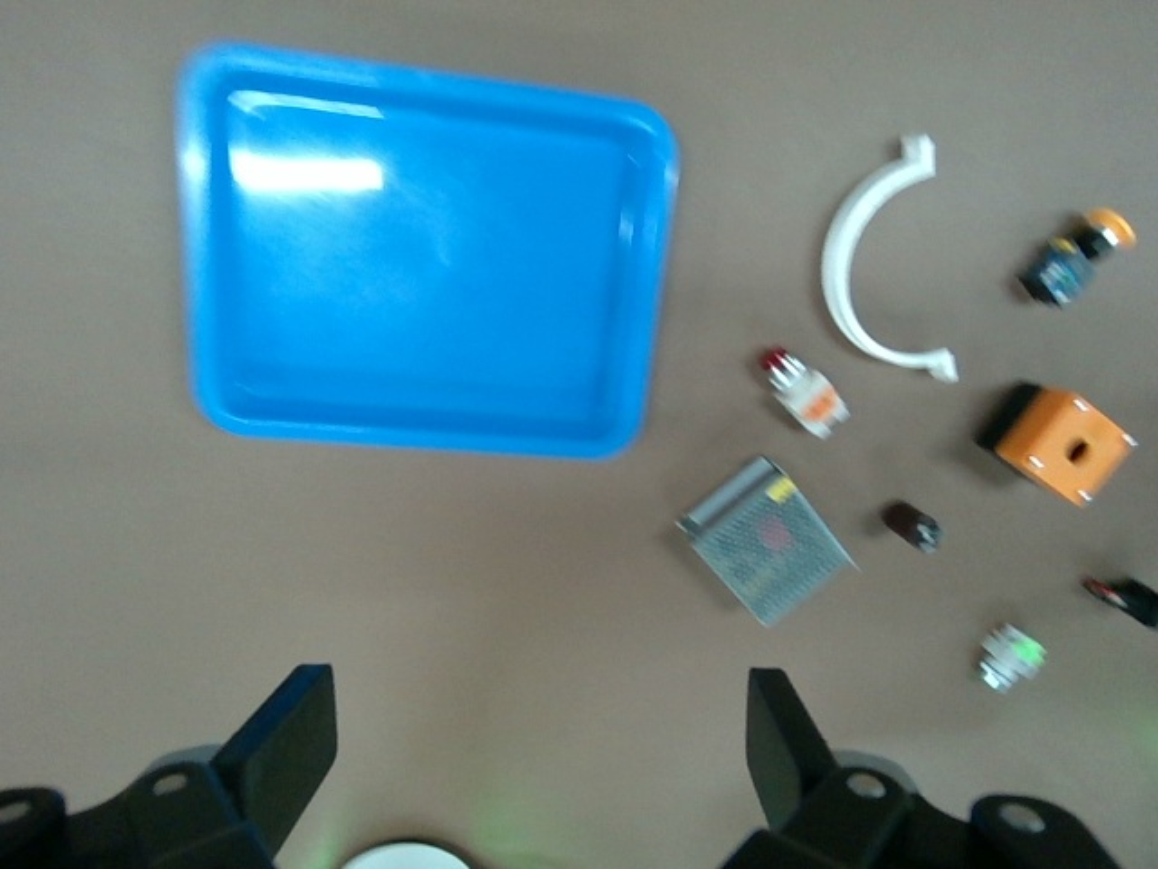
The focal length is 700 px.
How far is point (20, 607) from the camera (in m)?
0.563
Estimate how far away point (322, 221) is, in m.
0.510
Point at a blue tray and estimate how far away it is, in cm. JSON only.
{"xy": [424, 252], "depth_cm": 52.7}
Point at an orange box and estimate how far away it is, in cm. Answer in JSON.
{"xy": [1046, 433], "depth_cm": 58.0}
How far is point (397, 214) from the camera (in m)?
0.516
